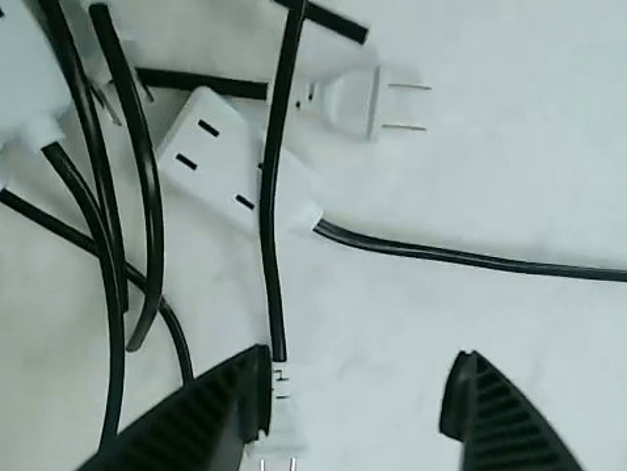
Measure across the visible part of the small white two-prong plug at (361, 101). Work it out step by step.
Actual size ~ 2.3 cm
Edges: (356, 68), (368, 139)
Apparent size = sqrt((368 - 356)**2 + (139 - 68)**2) = 72 px
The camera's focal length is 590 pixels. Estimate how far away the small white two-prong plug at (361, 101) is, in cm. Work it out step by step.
Depth = focal length * actual size / apparent size = 590 * 2.3 / 72 = 18.8 cm
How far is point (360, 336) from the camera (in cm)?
21.9
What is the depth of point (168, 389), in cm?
22.0
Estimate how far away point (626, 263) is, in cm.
21.9
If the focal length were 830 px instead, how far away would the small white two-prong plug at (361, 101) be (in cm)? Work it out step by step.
Depth = focal length * actual size / apparent size = 830 * 2.3 / 72 = 26.5 cm
